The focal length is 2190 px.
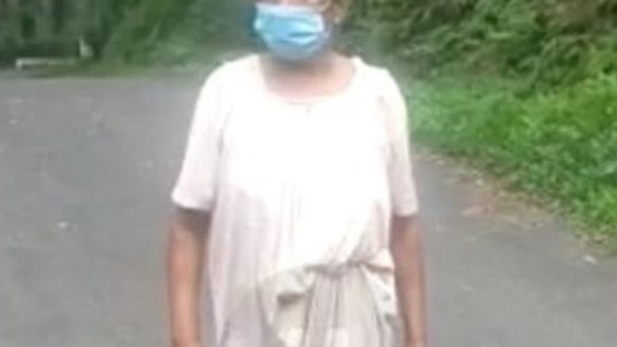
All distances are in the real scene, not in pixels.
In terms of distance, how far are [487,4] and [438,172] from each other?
656cm

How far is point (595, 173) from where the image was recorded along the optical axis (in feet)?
43.7

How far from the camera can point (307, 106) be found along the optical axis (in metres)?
4.68

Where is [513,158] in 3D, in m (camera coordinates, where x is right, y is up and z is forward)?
(1.37, 0.10, 14.65)

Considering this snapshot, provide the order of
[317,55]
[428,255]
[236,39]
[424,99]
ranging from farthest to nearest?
[236,39] > [424,99] > [428,255] > [317,55]

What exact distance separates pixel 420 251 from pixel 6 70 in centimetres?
4476

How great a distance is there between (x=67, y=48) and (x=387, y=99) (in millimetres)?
63897

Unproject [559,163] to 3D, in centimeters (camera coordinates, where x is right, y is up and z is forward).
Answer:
(159, 6, 1391)

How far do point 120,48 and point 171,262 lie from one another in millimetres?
34845

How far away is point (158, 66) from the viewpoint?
3201cm

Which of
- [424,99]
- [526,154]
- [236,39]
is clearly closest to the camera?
[526,154]

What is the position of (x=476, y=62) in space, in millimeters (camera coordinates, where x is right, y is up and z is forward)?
(1576, 1038, 20558)

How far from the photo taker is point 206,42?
33354mm

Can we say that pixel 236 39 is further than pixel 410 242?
Yes

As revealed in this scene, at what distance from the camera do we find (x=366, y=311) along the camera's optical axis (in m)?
4.72

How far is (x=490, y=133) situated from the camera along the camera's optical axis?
52.0ft

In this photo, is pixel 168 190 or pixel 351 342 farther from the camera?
pixel 168 190

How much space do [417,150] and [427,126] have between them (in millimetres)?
545

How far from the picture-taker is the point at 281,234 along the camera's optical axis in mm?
4629

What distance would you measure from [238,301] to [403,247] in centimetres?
41

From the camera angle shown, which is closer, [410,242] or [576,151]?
[410,242]

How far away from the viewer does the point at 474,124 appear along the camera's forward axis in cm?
1643

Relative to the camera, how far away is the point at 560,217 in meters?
12.8
